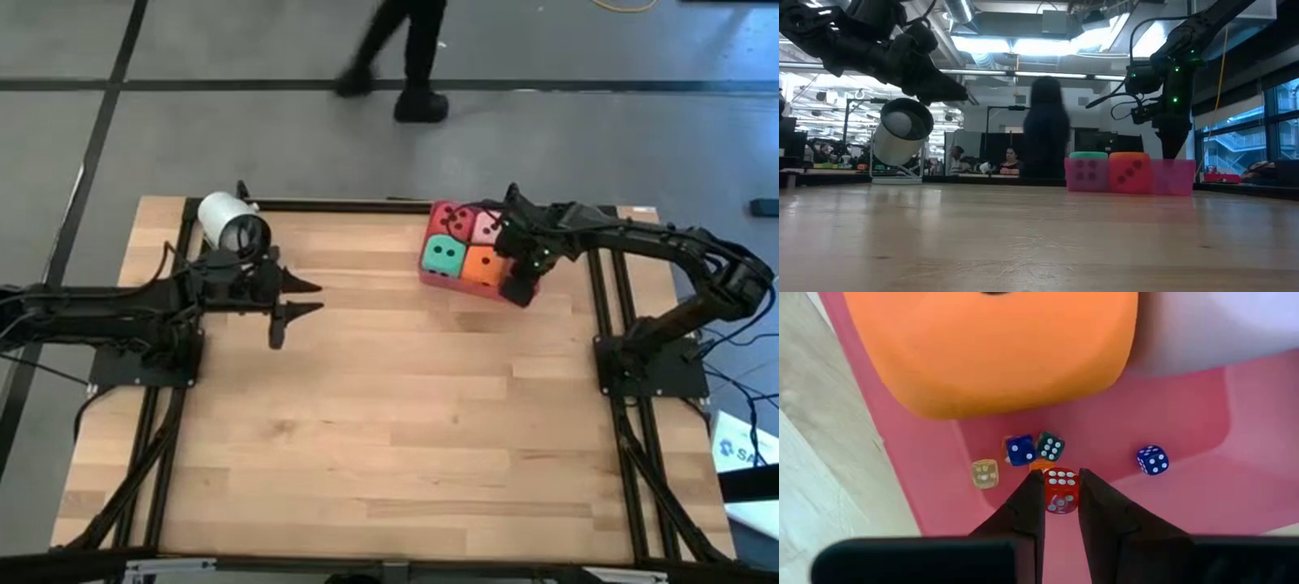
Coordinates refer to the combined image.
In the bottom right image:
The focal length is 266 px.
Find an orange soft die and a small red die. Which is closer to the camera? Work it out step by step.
Orange soft die: at (991, 348), depth: about 6.6 cm
Small red die: at (1061, 485), depth: about 9.9 cm
Depths: 6.6 < 9.9
Closer: orange soft die
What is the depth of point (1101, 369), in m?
0.075
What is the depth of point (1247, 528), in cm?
18.3
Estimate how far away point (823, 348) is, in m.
0.135
